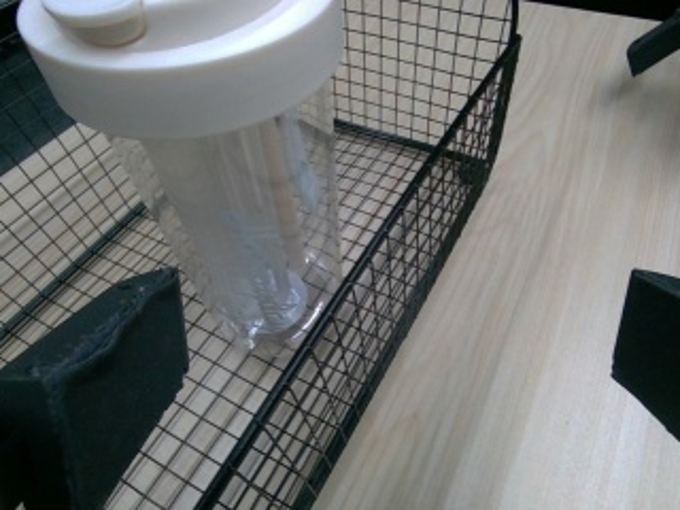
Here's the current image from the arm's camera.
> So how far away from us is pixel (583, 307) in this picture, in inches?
Measured from the camera, pixel (583, 307) is 10.0 in away.
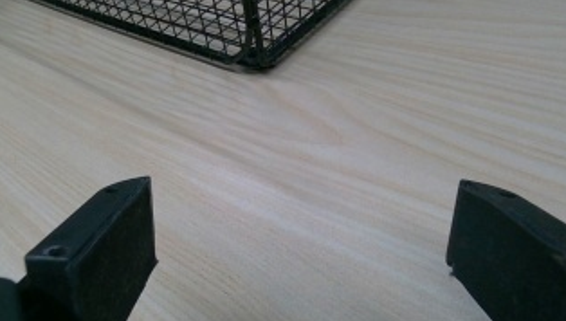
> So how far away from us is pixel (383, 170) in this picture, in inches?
Measured from the camera, pixel (383, 170) is 6.3 in away.
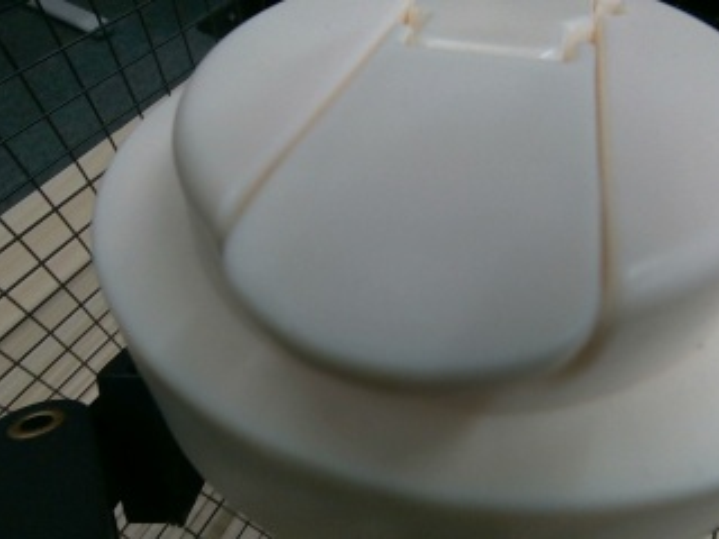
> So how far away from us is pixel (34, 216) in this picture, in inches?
Measured from the camera, pixel (34, 216) is 11.4 in away.
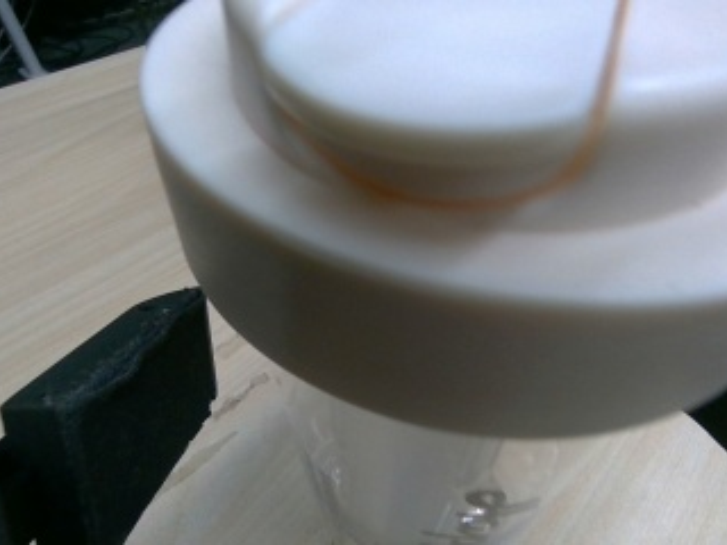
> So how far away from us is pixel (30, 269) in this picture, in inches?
Measured from the camera, pixel (30, 269) is 10.5 in away.
